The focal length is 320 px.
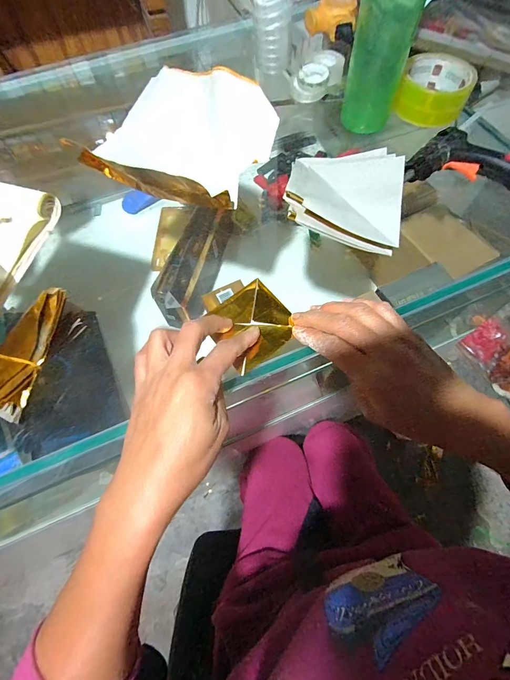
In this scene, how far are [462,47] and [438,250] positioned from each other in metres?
0.508

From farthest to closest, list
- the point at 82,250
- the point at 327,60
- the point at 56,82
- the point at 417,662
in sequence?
the point at 56,82 > the point at 82,250 > the point at 327,60 > the point at 417,662

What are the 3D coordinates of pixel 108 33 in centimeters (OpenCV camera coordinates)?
(-53.8, -112.4, 118.4)

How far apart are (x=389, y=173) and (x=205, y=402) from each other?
29.3cm

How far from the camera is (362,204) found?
0.338m

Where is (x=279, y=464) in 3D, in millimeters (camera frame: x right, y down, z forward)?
(46, 233, 606)

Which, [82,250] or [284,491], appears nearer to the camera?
[284,491]

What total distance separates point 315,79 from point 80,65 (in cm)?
108.5

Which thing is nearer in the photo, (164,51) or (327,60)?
(327,60)

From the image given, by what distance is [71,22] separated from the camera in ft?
3.828

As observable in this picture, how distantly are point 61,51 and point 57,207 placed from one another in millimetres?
1382

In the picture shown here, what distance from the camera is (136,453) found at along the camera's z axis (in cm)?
21.6

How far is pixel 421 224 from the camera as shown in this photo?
1.570 ft

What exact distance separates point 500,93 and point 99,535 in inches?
46.13

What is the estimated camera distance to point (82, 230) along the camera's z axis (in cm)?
65.1

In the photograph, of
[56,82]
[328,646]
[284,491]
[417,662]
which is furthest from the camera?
[56,82]

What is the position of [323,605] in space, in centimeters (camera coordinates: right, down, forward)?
(5.8, 22.4, 27.4)

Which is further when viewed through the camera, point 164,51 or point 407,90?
point 164,51

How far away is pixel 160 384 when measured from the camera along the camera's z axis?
233 mm

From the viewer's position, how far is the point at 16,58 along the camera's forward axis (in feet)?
3.835

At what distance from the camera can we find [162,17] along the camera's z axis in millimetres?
1041

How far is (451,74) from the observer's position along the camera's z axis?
0.408m

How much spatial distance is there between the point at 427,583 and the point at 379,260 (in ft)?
1.453
